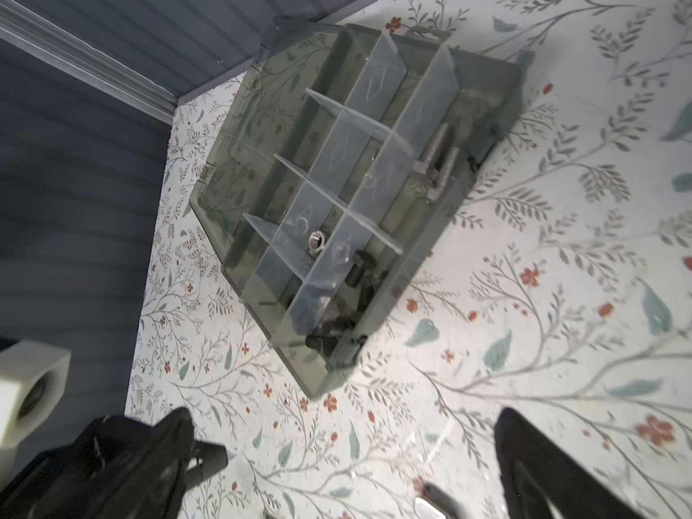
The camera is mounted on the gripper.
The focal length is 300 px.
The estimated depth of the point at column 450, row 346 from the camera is 26 centimeters.
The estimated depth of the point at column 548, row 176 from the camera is 23 centimeters.
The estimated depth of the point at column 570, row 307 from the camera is 22 centimeters.
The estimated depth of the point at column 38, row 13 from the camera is 47 centimeters.
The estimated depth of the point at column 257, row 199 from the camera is 35 centimeters.
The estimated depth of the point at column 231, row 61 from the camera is 54 centimeters.
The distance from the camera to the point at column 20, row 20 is 47 centimeters.
